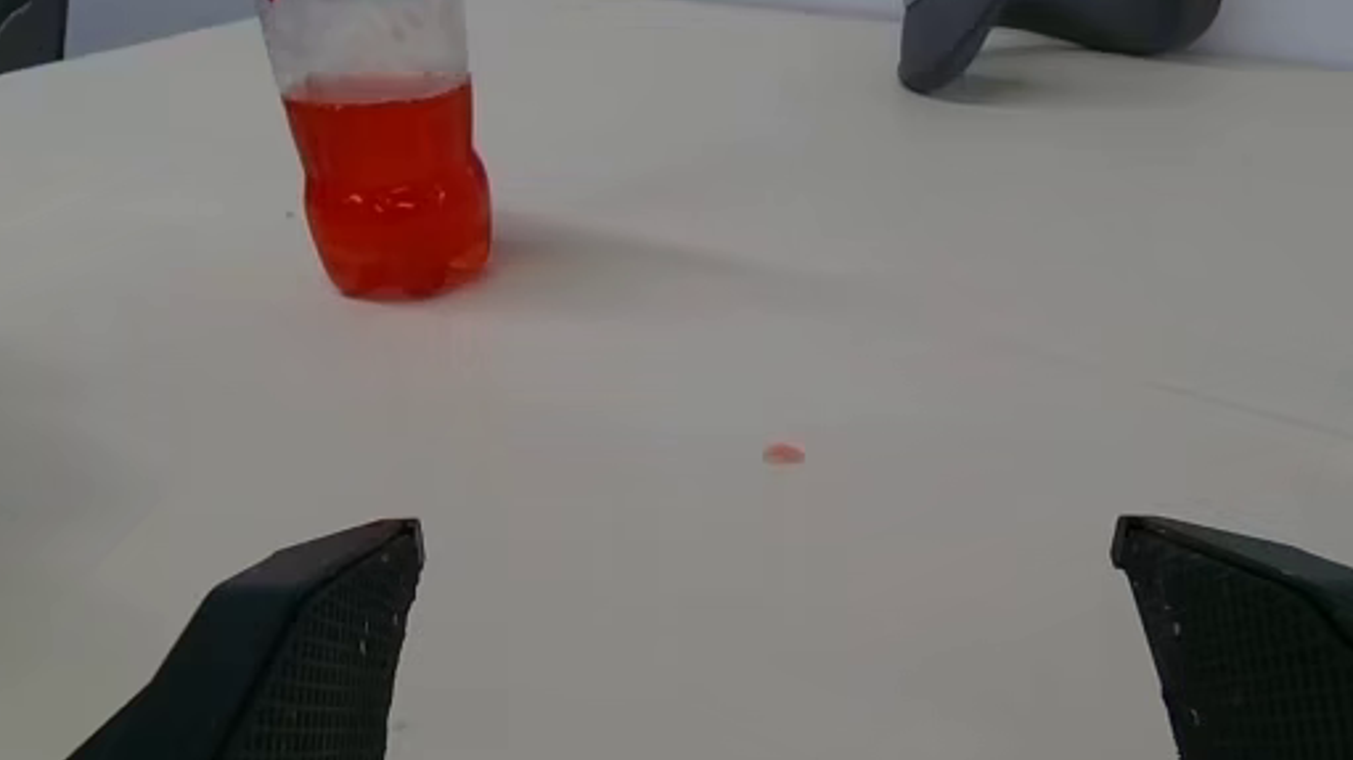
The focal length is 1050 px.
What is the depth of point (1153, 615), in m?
0.097
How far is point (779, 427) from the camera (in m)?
0.281
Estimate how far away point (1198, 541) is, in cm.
9.0
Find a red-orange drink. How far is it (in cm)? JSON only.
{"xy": [398, 189], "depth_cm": 32.2}
